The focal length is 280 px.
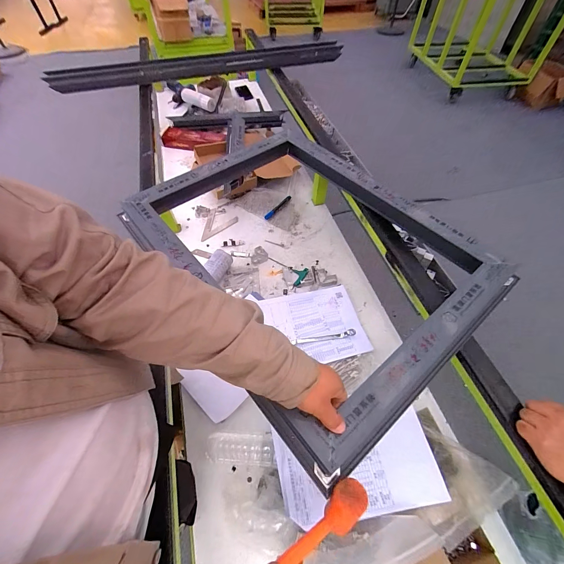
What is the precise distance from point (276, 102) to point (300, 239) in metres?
1.07

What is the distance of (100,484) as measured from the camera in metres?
0.25

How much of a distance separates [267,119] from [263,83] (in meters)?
0.46

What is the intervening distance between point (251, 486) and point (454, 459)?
0.42m

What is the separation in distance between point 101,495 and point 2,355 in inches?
6.12

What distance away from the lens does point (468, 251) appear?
0.58 m

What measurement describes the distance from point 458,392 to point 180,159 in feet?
5.26

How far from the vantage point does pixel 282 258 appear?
94.6cm

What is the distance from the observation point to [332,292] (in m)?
0.83

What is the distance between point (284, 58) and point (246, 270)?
3.408 ft

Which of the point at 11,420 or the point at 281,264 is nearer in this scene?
the point at 11,420

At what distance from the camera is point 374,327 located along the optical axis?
78.9 centimetres

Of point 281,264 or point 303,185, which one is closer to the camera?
point 281,264

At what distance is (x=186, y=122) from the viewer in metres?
1.35

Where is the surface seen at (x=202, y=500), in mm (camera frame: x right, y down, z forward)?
(-165, 454, 580)

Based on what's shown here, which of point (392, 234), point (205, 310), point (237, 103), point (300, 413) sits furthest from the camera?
point (237, 103)

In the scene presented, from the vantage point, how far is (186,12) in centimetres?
192.5

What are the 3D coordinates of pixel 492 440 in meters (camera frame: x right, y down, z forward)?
(0.808, 0.608, 1.075)

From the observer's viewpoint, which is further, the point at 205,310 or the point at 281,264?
the point at 281,264

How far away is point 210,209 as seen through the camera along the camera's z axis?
1.07 meters

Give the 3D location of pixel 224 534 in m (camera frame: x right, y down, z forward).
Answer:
(-0.111, 0.490, 0.544)

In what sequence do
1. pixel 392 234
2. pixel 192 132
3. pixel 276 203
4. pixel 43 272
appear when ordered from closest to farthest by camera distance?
pixel 43 272
pixel 392 234
pixel 276 203
pixel 192 132

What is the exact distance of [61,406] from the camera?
216mm
